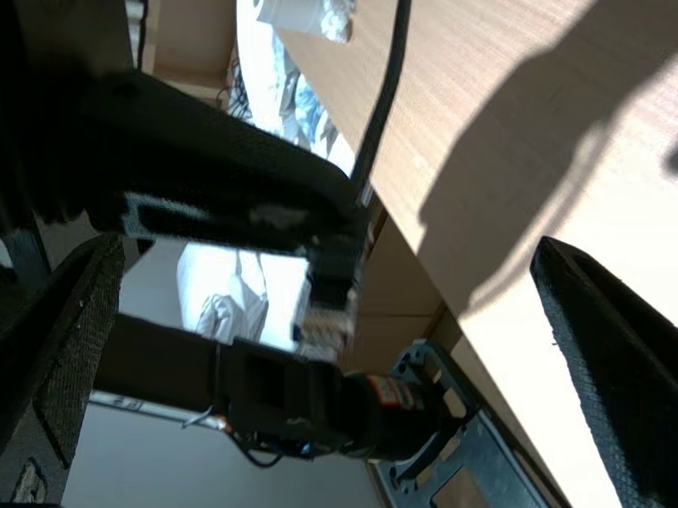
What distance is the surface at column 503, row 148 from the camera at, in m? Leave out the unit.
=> 0.37
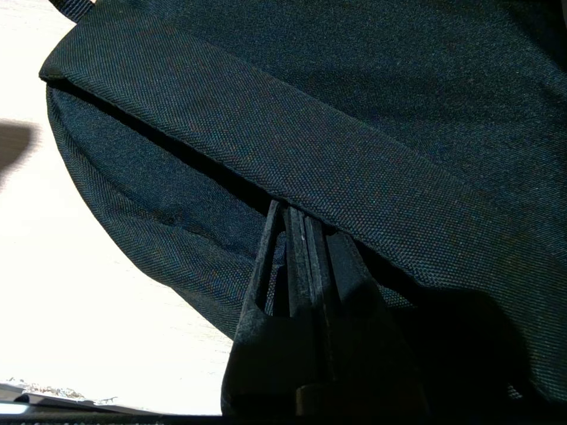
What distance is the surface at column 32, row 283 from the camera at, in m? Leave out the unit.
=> 0.20
